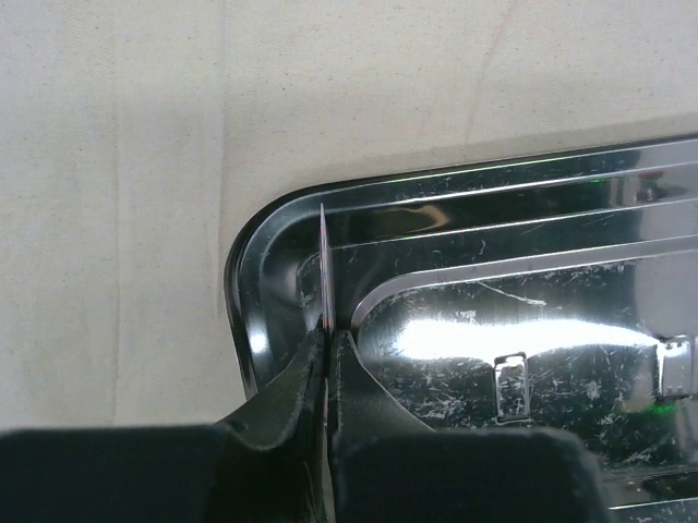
**Question:** Report the depth value at the spot at (352, 488).
**Answer:** 3cm

**Question:** Depth reading at the spot at (526, 374)?
**Answer:** 15cm

**Question:** From the camera, how far is the spot at (74, 305)?
**Answer:** 15cm

